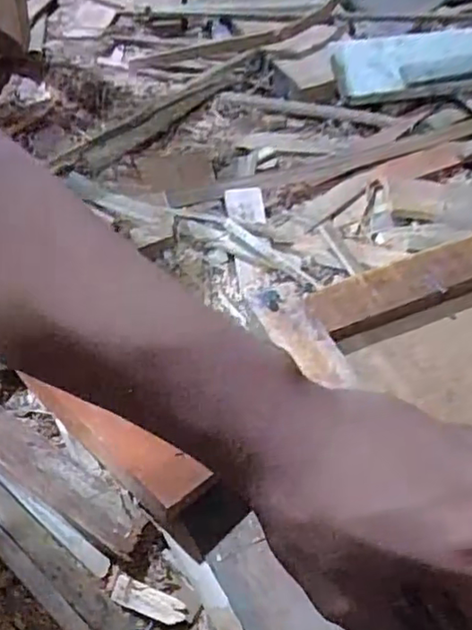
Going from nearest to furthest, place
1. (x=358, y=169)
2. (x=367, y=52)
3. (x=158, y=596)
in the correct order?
(x=158, y=596), (x=358, y=169), (x=367, y=52)

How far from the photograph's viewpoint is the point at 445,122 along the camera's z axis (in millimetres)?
821

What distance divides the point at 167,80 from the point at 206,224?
0.902ft

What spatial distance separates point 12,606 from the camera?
369 millimetres

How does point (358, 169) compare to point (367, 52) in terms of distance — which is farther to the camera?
point (367, 52)

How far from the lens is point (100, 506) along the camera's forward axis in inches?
16.30

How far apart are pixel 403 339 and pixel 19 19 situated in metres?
0.724

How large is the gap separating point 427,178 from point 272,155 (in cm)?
16.9

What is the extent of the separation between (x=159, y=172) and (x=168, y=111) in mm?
105

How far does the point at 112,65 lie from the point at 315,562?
762 mm

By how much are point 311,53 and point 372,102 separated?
3.98 inches

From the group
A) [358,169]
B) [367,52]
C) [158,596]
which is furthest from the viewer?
[367,52]

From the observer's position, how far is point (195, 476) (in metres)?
0.411

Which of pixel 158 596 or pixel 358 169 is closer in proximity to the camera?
pixel 158 596

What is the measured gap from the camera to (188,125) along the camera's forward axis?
780 mm

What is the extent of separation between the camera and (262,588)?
0.404 meters

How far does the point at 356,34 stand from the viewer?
0.885m

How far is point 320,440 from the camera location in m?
0.229

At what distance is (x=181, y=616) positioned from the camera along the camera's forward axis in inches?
14.79

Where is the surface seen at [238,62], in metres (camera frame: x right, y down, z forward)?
(-0.007, -0.278, 0.829)

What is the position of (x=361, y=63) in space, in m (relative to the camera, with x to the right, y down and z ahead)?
(0.137, -0.273, 0.850)

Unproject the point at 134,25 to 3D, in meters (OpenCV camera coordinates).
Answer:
(-0.142, -0.352, 0.901)
